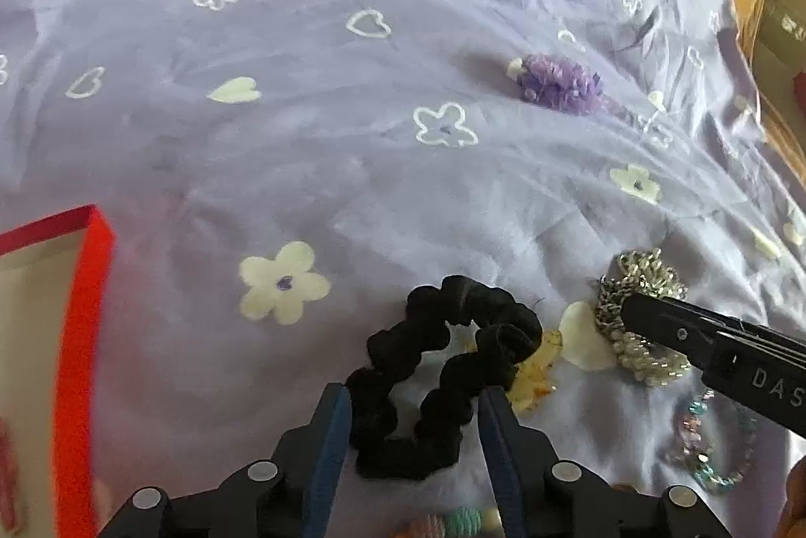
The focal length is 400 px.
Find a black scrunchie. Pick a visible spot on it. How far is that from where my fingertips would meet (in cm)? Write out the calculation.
Where the fingertips would meet: pixel (412, 399), depth ≈ 13.1 cm
Black scrunchie: pixel (510, 328), depth ≈ 13.9 cm
Ahead = object depth − fingertip depth = 13.9 − 13.1 = 0.8 cm
Right of the fingertips ≈ 3.4 cm
Down from the fingertips ≈ -2.3 cm
Total distance = √(ahead² + right² + down²) = √(0.8² + 3.4² + (-2.3)²) = 4.2 cm
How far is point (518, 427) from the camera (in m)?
0.095
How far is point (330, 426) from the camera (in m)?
0.097
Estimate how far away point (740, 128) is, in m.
0.452
